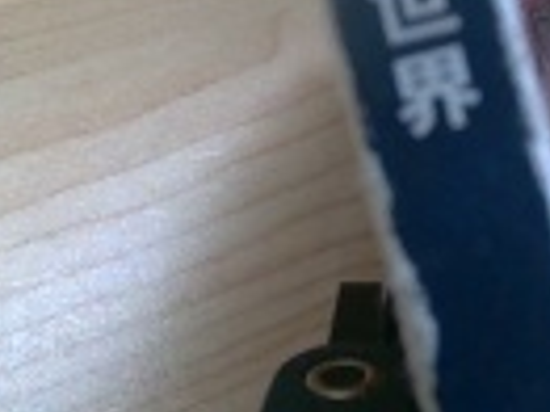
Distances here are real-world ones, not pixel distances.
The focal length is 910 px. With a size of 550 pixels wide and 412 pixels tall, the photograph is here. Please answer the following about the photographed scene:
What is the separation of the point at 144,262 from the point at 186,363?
2.3cm

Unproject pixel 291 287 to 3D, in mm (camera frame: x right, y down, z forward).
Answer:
(4, 17, 191)

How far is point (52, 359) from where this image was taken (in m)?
0.172

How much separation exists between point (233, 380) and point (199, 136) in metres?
0.058

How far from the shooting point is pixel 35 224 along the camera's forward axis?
18.6 cm

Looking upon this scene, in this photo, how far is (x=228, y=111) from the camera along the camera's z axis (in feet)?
0.700

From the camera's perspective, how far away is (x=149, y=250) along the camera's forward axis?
7.42 inches

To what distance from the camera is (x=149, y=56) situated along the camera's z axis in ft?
0.712

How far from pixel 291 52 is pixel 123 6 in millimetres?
41

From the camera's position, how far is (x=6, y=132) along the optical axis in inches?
7.75

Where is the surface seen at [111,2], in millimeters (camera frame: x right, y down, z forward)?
(-38, -48, 224)

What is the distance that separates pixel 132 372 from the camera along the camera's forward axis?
0.174 metres

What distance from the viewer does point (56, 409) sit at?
0.167m

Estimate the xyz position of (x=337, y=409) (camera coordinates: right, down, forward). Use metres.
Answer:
(0.005, 0.016, 0.072)

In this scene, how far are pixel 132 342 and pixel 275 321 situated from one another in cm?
2.8

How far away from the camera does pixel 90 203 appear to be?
0.192 metres
